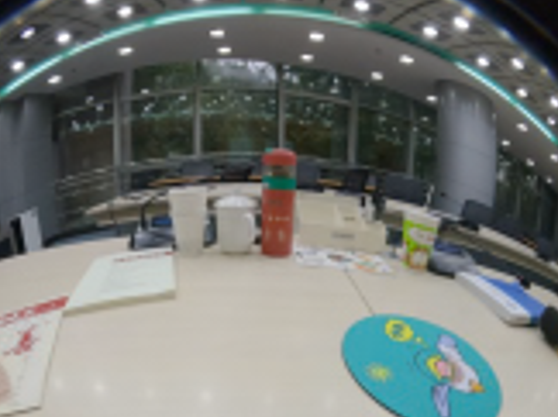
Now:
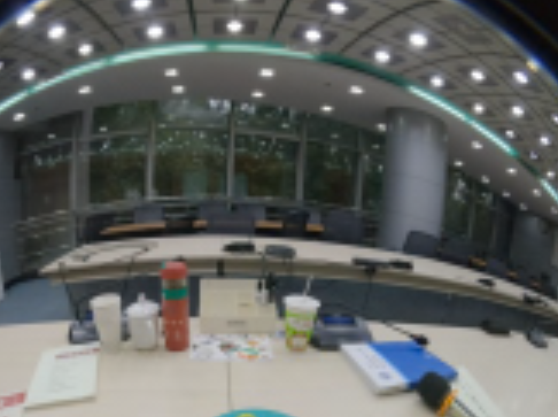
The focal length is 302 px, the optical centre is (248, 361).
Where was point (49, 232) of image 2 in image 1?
[91, 190]
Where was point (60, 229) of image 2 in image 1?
[102, 187]
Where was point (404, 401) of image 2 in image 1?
[530, 334]
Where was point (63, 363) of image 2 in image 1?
[124, 265]
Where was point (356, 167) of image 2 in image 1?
[407, 136]
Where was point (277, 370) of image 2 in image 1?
[404, 284]
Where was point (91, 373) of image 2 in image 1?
[166, 271]
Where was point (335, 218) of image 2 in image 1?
[393, 181]
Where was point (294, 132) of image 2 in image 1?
[344, 98]
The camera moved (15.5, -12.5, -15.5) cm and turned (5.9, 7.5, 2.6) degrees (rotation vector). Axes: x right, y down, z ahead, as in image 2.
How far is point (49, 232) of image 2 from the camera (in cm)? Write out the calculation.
Match in image 1: (91, 190)
Lens distortion: too large to triangulate
Depth by eye ≈ 412.2 cm
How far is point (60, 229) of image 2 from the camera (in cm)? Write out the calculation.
Match in image 1: (102, 187)
Lens distortion: too large to triangulate
Depth by eye ≈ 414.3 cm
